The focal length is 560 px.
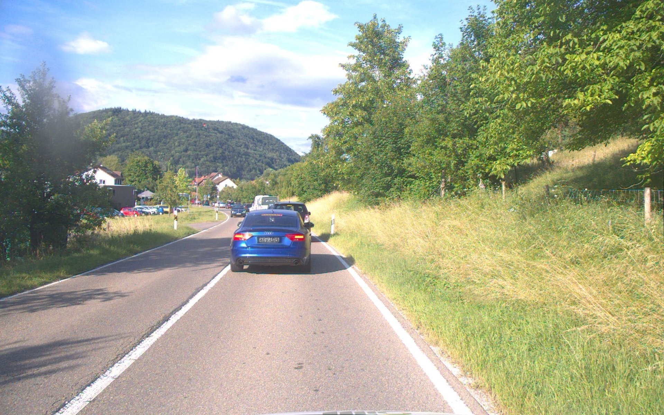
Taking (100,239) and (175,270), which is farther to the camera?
(100,239)

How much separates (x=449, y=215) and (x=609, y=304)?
44.9ft

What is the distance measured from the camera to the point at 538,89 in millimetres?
12309

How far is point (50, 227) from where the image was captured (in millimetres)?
16034

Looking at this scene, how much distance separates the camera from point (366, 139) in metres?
40.2

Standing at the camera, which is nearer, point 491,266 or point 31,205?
point 491,266

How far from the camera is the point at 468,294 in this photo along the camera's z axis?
8.79m

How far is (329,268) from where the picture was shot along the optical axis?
13769 mm

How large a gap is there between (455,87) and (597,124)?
12.3 m

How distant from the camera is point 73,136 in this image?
16.2 meters

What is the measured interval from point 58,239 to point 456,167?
50.6 feet

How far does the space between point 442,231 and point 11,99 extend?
1299cm

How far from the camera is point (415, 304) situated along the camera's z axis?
8.17 m

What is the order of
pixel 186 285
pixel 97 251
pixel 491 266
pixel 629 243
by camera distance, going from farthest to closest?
pixel 97 251
pixel 186 285
pixel 491 266
pixel 629 243

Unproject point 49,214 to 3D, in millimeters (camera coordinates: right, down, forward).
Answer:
(-8228, 287, 15973)

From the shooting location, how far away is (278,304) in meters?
8.60

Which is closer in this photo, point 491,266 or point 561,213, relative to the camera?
point 491,266

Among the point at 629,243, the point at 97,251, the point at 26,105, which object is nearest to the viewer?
the point at 629,243

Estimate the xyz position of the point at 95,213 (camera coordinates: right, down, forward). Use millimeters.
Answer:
(-7291, 261, 16866)

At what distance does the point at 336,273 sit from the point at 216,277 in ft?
8.80

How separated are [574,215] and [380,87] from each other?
30.0 meters

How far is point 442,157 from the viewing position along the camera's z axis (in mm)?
21530

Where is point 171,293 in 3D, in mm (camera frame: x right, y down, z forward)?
(-2824, 1452, 9509)
